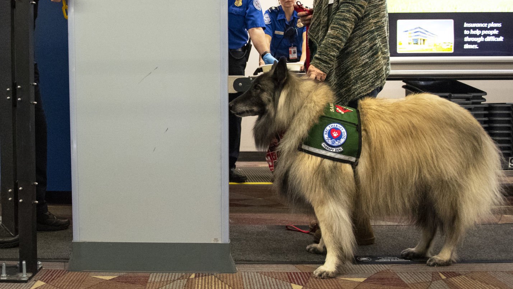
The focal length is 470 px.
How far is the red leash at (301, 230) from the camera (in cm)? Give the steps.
Endpoints: (285, 226), (315, 231)
Real size ≈ 18.3 cm
Apparent size = √((315 − 285)² + (231 − 226)²) = 30 px
Distance = focal length × real size ÷ apparent size = 470 × 18.3 ÷ 30 = 286.7 cm
